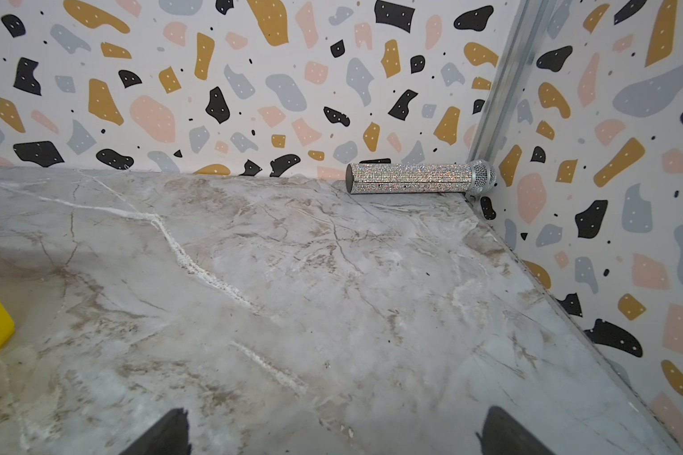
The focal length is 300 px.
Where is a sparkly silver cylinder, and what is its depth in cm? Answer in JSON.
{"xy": [416, 177], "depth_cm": 41.9}
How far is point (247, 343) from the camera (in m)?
0.23
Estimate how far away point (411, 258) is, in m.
0.33
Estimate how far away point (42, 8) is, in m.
0.34
